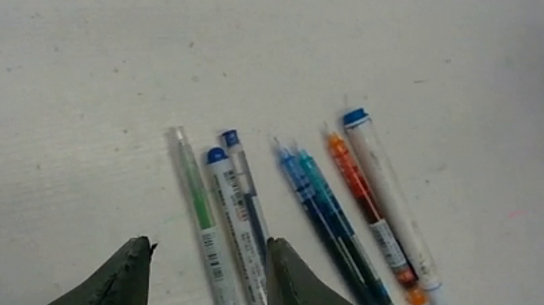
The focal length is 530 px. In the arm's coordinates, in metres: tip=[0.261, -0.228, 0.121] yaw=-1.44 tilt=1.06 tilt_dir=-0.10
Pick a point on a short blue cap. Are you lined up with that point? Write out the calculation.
Short blue cap: at (357, 116)
Going straight down, the gripper lands at: (136, 247)
Gap right in the image ≈ 0.127 m
Gap up in the image ≈ 0.077 m
Image right, in the arm's axes = (cos(yaw), sin(yaw)) = (cos(-1.44), sin(-1.44)) = (0.130, -0.991)
Image up, in the arm's axes = (-sin(yaw), cos(yaw)) = (0.991, 0.130)
Move = gap right × image right + gap up × image up = 0.127 × (0.130, -0.991) + 0.077 × (0.991, 0.130) = (0.093, -0.116) m
Target = tip + move = (0.261, -0.228) + (0.093, -0.116) = (0.354, -0.344) m
Length of the move = √(0.093² + (-0.116)²) = 0.149 m
Lined up (within 0.02 m)? 0.149 ≥ 0.02, so no
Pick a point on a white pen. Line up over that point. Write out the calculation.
White pen: at (368, 152)
Going straight down, the gripper lands at: (136, 247)
Gap right in the image ≈ 0.134 m
Gap up in the image ≈ 0.056 m
Image right, in the arm's axes = (cos(yaw), sin(yaw)) = (cos(-1.44), sin(-1.44)) = (0.130, -0.991)
Image up, in the arm's axes = (-sin(yaw), cos(yaw)) = (0.991, 0.130)
Move = gap right × image right + gap up × image up = 0.134 × (0.130, -0.991) + 0.056 × (0.991, 0.130) = (0.073, -0.126) m
Target = tip + move = (0.261, -0.228) + (0.073, -0.126) = (0.334, -0.354) m
Length of the move = √(0.073² + (-0.126)²) = 0.146 m
Lined up to begin with (within 0.02 m)? 0.146 ≥ 0.02, so no
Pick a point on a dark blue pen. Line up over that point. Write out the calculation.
Dark blue pen: at (331, 208)
Going straight down, the gripper lands at: (136, 247)
Gap right in the image ≈ 0.106 m
Gap up in the image ≈ 0.021 m
Image right, in the arm's axes = (cos(yaw), sin(yaw)) = (cos(-1.44), sin(-1.44)) = (0.130, -0.991)
Image up, in the arm's axes = (-sin(yaw), cos(yaw)) = (0.991, 0.130)
Move = gap right × image right + gap up × image up = 0.106 × (0.130, -0.991) + 0.021 × (0.991, 0.130) = (0.035, -0.102) m
Target = tip + move = (0.261, -0.228) + (0.035, -0.102) = (0.296, -0.330) m
Length of the move = √(0.035² + (-0.102)²) = 0.108 m
Lined up to begin with (within 0.02 m)? 0.108 ≥ 0.02, so no
